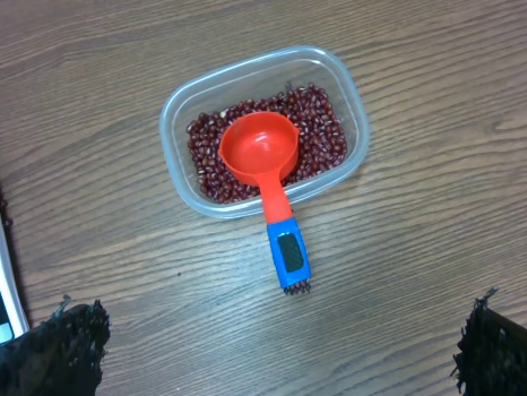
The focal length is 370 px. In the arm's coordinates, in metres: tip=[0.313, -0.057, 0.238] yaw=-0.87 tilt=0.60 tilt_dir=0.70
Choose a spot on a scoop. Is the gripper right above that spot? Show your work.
Scoop: at (260, 139)
Going straight down, the gripper lands at: (289, 281)
Gap right in the picture ≈ -0.026 m
Gap up in the picture ≈ 0.118 m
Picture right, in the arm's axes = (cos(yaw), sin(yaw)) = (cos(-0.87), sin(-0.87)) = (0.645, -0.764)
Picture up, in the arm's axes = (-sin(yaw), cos(yaw)) = (0.764, 0.645)
Move = gap right * picture right + gap up * picture up = -0.026 * (0.645, -0.764) + 0.118 * (0.764, 0.645) = (0.073, 0.096) m
Goal = tip + move = (0.313, -0.057) + (0.073, 0.096) = (0.386, 0.039) m
Distance to move = sqrt(0.073^2 + 0.096^2) = 0.121 m
Lined up (within 0.02 m)? 0.121 >= 0.02, so no
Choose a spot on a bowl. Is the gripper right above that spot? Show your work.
Bowl: at (250, 79)
Going straight down, the gripper lands at: (289, 281)
Gap right in the picture ≈ -0.034 m
Gap up in the picture ≈ 0.162 m
Picture right, in the arm's axes = (cos(yaw), sin(yaw)) = (cos(-0.87), sin(-0.87)) = (0.645, -0.764)
Picture up, in the arm's axes = (-sin(yaw), cos(yaw)) = (0.764, 0.645)
Move = gap right * picture right + gap up * picture up = -0.034 * (0.645, -0.764) + 0.162 * (0.764, 0.645) = (0.102, 0.130) m
Goal = tip + move = (0.313, -0.057) + (0.102, 0.130) = (0.415, 0.073) m
Distance to move = sqrt(0.102^2 + 0.130^2) = 0.165 m
Lined up (within 0.02 m)? 0.165 >= 0.02, so no
